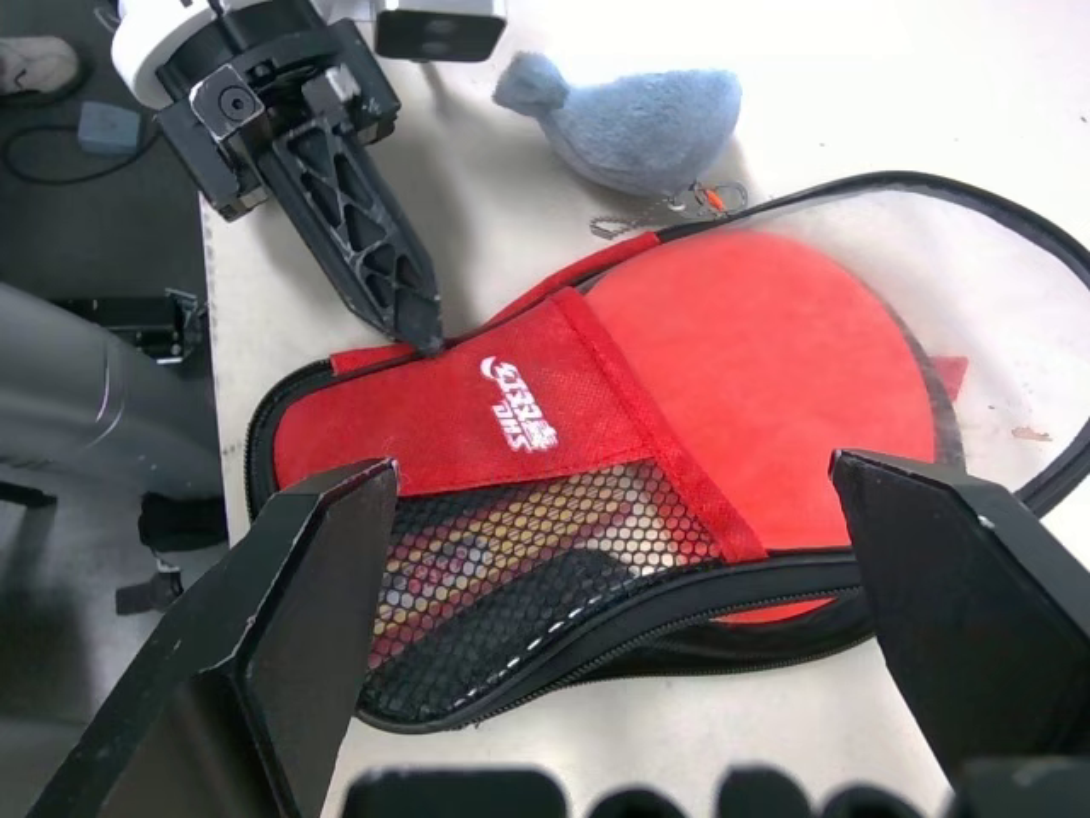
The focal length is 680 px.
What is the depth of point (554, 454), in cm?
20.1
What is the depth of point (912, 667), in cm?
8.1
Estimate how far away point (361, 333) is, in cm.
24.3
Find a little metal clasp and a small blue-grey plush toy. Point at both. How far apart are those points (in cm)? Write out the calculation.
Little metal clasp: at (712, 200), depth ≈ 28.7 cm
Small blue-grey plush toy: at (632, 120), depth ≈ 24.2 cm
Difference across the image ≈ 4.3 cm
Depth difference = 28.7 − 24.2 = 4.5 cm
Distance = √(difference across the image² + depth difference²) = √(4.3² + 4.5²) = 6.2 cm
